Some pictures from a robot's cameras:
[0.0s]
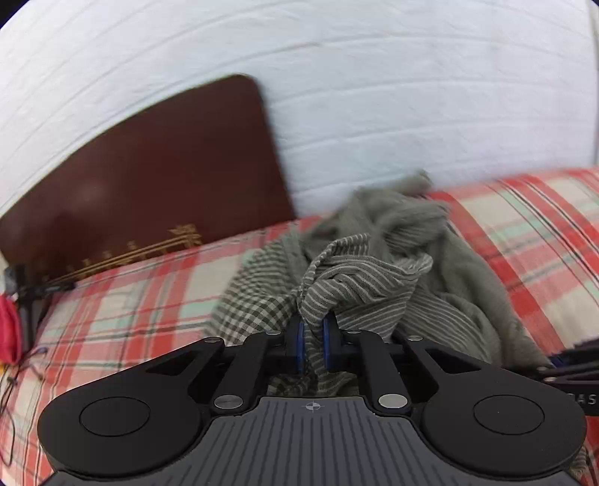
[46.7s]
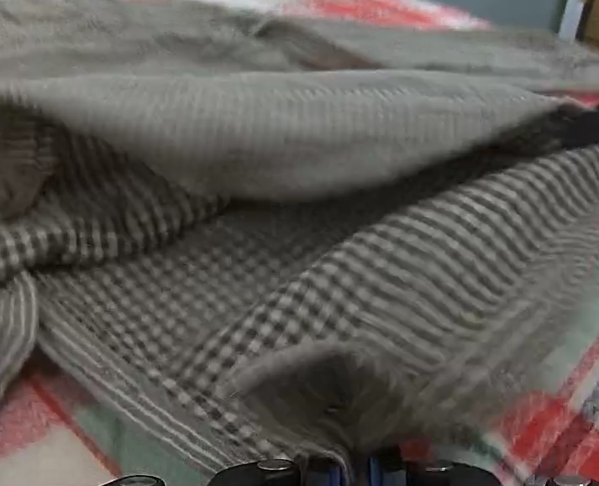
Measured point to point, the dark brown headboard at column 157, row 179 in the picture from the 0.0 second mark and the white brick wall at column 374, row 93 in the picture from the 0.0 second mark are 32.3 centimeters apart.
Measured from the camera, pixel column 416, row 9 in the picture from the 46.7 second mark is 61.4 centimeters away.
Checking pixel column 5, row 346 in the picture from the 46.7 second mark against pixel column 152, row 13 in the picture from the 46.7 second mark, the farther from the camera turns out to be pixel column 152, row 13 in the picture from the 46.7 second mark.
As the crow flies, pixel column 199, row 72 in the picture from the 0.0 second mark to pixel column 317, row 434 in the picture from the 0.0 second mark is 38.4 centimeters.
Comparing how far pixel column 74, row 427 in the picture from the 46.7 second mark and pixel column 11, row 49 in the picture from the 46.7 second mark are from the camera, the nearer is pixel column 74, row 427 in the picture from the 46.7 second mark.
